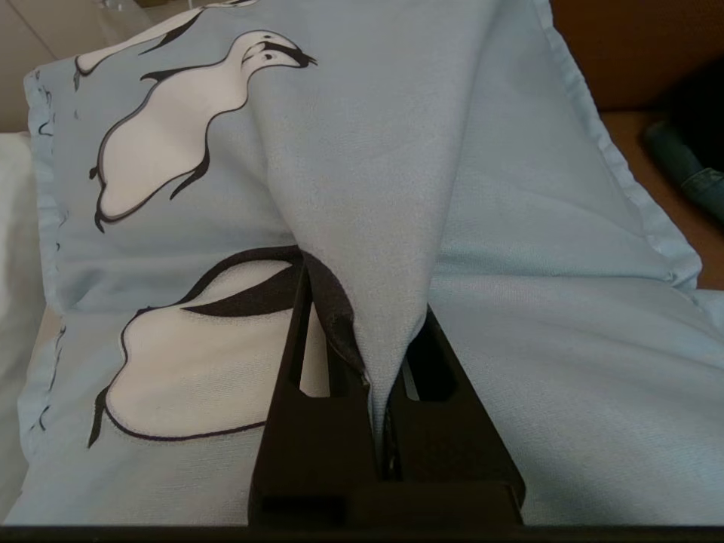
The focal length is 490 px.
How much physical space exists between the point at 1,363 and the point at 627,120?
2.861ft

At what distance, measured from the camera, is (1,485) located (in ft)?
1.854

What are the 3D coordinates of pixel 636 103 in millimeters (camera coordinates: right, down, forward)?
(359, -221, 671)

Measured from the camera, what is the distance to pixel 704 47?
0.582 meters

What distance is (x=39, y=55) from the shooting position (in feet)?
2.202

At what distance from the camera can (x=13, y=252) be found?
61.0 cm

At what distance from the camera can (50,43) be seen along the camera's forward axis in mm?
659

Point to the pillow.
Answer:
(515,377)

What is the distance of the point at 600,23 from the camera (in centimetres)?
55.9

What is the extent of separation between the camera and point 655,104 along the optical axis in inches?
26.39

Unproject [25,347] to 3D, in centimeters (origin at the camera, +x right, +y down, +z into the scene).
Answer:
(-44.3, 10.0, 60.1)

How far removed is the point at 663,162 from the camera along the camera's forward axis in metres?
0.640
